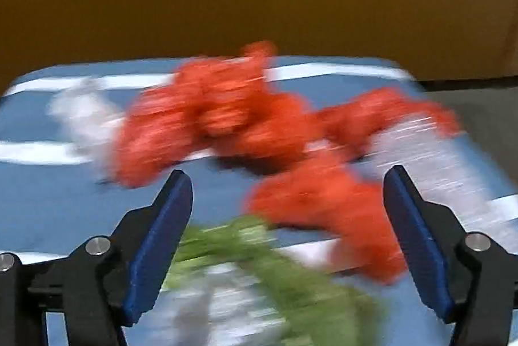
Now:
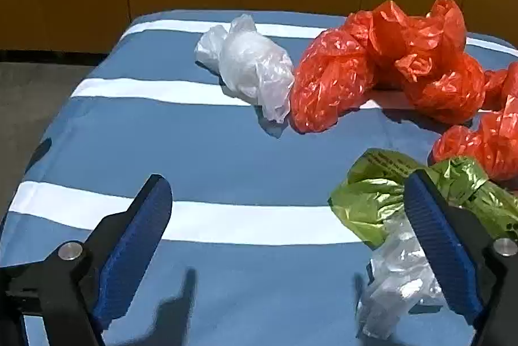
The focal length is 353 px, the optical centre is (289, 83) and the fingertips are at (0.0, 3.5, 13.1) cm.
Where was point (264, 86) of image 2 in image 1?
[94, 146]
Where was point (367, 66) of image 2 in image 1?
[187, 119]
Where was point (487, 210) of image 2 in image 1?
[266, 269]
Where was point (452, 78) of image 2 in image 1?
[266, 126]
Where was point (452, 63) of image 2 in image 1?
[265, 112]
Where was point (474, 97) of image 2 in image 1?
[297, 142]
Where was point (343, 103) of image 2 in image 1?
[163, 158]
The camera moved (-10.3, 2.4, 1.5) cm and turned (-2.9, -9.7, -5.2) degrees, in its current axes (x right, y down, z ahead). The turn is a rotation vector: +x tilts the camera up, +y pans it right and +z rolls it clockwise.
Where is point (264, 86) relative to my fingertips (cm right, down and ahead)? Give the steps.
In image 1: (94, 146)
Lens distortion: too large to triangulate
Depth ≈ 25.5 cm
Right of the camera = (x - centre x) × depth / focal length = (264 - 289) × 25.5 / 353 = -1.8 cm
Down from the camera = (y - centre y) × depth / focal length = (86 - 83) × 25.5 / 353 = 0.2 cm
Offset = (right, down, depth) - fingertips = (-1.8, 0.2, 25.5) - (0.0, 3.5, 13.1) = (-1.8, -3.3, 12.4) cm
Between the fingers? no
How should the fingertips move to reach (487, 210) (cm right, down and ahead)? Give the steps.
In image 1: (266, 269)
Lens distortion: too large to triangulate
Depth ≈ 16.6 cm
Right of the camera ≈ 11.1 cm
Down from the camera ≈ 7.1 cm
Offset = (right, down, depth) - fingertips = (11.1, 7.1, 16.6) - (0.0, 3.5, 13.1) = (11.1, 3.6, 3.5) cm
Between the fingers? no
